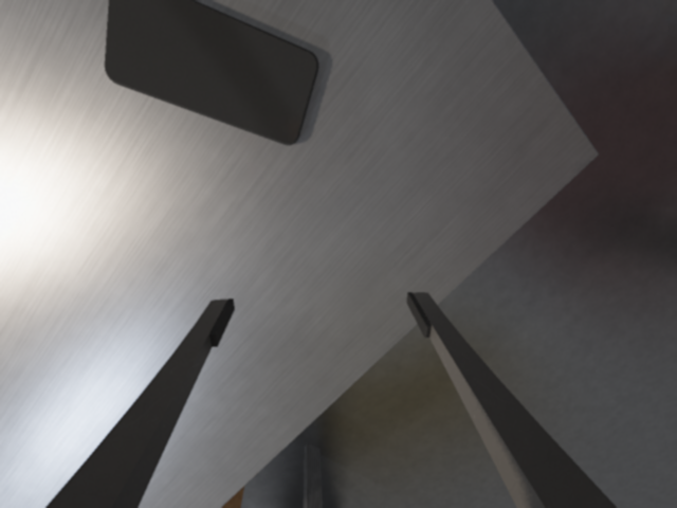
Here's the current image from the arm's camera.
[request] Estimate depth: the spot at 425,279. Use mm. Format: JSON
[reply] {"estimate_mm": 311}
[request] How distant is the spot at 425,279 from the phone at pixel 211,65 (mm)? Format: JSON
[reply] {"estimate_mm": 265}
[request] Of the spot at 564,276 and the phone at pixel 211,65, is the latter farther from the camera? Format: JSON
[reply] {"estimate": false}
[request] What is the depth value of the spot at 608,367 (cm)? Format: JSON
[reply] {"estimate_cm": 171.7}
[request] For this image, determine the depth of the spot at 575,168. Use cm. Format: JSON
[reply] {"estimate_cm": 28.0}
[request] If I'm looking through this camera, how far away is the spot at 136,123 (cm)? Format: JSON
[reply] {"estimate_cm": 23.2}
